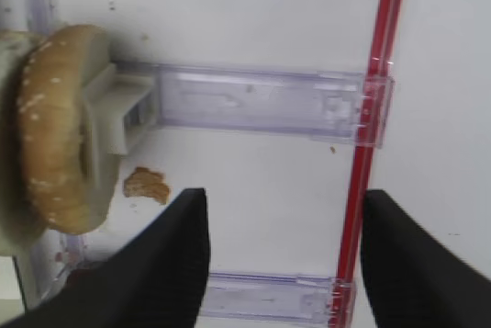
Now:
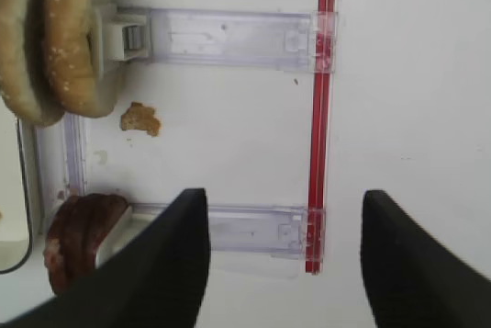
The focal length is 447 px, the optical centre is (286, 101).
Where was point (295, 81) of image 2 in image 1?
[332, 149]
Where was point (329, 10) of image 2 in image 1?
[382, 74]
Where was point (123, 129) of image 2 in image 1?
[126, 195]
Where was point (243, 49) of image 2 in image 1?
[272, 115]
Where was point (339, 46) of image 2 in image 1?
[390, 115]
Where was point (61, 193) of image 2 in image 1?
[59, 255]
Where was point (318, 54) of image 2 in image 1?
[362, 125]
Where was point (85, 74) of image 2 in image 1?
[76, 204]
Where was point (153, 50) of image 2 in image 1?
[162, 113]
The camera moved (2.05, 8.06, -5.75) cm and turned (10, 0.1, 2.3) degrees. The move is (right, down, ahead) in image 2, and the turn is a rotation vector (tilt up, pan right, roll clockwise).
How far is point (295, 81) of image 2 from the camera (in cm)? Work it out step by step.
Match in image 1: (332, 149)
Lens distortion: small
With the camera's turn undone = (332, 149) rotated by (-10, -0.1, -2.3) degrees = (336, 228)
Parallax in y = 228 - 81 = 147 px
Pixels from centre = 228 - 101 = 127 px
Depth = (focal length × move down - pixels from centre × move ahead) / parallax = (447 × 8.06 - 127 × (-5.75)) / 147 = (3602.82 - (-730.25)) / 147 = 4333.07 / 147 = 29.5 cm
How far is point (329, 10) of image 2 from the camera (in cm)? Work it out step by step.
Match in image 1: (382, 74)
Lens distortion: small
With the camera's turn undone = (382, 74) rotated by (-10, -0.1, -2.3) degrees = (382, 148)
Parallax in y = 148 - 10 = 138 px
Pixels from centre = 148 - 101 = 47 px
Depth = (focal length × move down - pixels from centre × move ahead) / parallax = (447 × 8.06 - 47 × (-5.75)) / 138 = (3602.82 - (-270.25)) / 138 = 3873.07 / 138 = 28.1 cm
